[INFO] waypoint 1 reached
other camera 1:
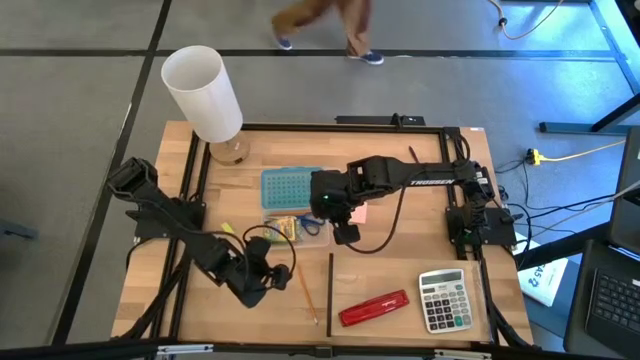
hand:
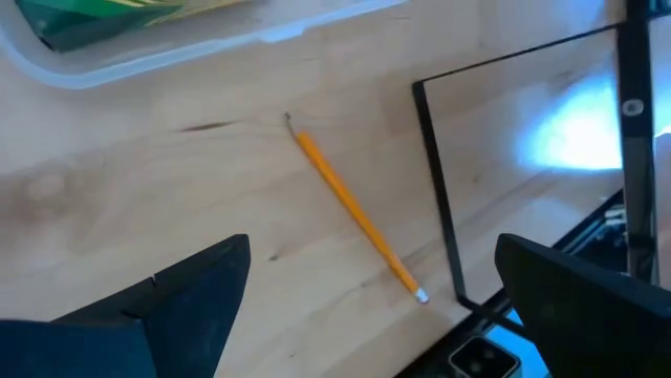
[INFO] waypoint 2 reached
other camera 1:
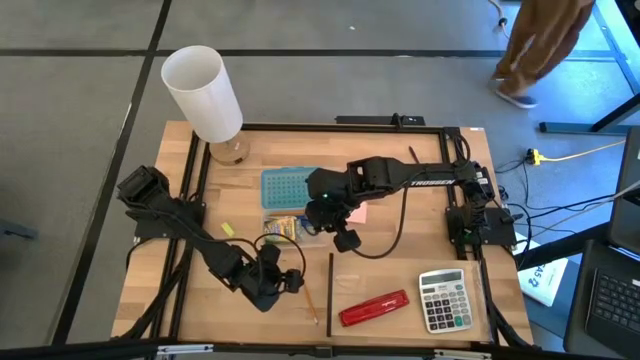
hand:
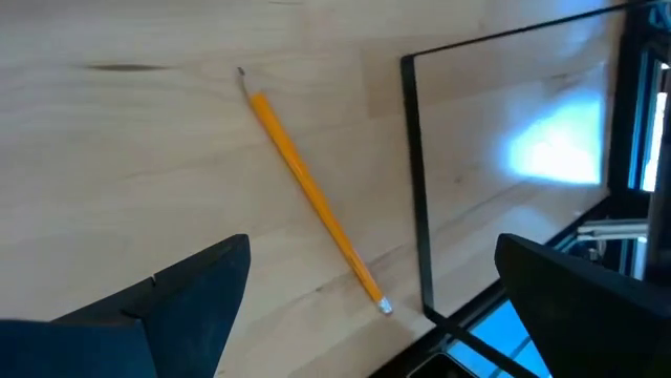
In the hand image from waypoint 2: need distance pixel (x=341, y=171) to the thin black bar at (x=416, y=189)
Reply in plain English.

approx 7.1 cm

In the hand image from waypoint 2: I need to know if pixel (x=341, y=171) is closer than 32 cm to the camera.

Yes.

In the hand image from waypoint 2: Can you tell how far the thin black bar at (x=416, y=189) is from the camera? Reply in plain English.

About 25.3 cm from the camera.

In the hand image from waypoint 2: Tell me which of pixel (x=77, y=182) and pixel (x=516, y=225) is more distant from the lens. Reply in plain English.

Pixel (x=516, y=225) is the farther one.

